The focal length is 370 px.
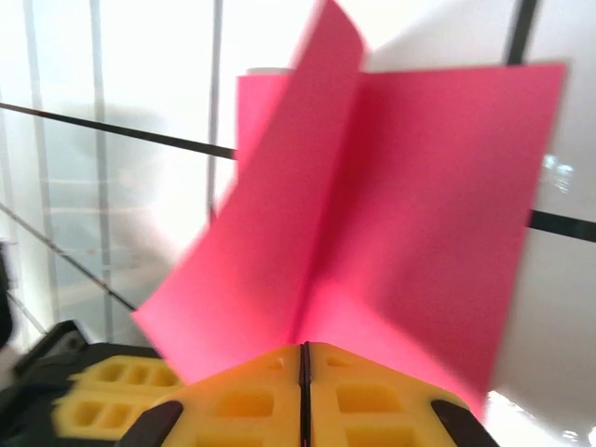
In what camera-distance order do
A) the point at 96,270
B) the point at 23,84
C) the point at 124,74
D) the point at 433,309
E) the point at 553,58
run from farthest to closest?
1. the point at 23,84
2. the point at 96,270
3. the point at 124,74
4. the point at 433,309
5. the point at 553,58

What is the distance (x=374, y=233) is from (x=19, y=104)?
31.6cm

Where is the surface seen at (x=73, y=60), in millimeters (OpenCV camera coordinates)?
(-131, -98, 213)

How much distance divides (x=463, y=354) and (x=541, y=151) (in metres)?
0.05

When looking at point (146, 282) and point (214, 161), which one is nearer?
point (214, 161)

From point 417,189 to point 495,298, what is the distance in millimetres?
32

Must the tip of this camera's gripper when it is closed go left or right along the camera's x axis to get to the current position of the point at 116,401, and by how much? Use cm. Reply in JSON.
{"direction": "left", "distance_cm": 7.1}

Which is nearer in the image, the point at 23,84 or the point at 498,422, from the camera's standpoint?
the point at 498,422

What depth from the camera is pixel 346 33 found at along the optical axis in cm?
9.1

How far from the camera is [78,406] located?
137 millimetres

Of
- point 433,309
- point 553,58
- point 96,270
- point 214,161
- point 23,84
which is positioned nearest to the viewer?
point 553,58

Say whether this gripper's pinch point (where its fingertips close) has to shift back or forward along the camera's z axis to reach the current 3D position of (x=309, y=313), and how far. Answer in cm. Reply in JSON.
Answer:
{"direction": "forward", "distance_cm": 3.3}

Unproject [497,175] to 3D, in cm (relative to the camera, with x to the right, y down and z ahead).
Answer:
(4.5, -1.2, 8.3)

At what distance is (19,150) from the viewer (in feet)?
0.99

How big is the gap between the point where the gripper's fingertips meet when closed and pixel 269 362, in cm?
1.8

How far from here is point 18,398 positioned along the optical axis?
14.3 centimetres

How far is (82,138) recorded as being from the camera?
22.0 centimetres

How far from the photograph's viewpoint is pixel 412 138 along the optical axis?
0.09 m

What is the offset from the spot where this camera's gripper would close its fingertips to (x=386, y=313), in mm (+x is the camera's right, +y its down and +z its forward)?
(24, -10, 13)

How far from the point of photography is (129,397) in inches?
5.58

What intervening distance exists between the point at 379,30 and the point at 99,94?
0.17 metres

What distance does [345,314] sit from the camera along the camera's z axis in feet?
0.38

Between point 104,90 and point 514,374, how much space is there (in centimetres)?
21.7

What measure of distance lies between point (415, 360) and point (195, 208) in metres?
0.11

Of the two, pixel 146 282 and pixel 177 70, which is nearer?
pixel 177 70

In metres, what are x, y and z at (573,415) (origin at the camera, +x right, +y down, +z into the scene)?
(0.061, 0.042, 0.081)

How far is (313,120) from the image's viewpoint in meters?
0.09
